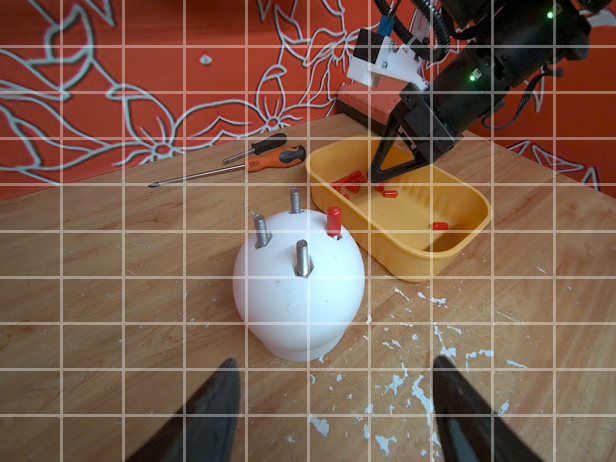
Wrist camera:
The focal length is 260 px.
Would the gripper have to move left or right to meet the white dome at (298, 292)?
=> left
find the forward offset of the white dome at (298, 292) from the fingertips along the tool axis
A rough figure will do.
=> about 8 centimeters
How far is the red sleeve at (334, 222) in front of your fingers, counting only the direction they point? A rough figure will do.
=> about 12 centimeters
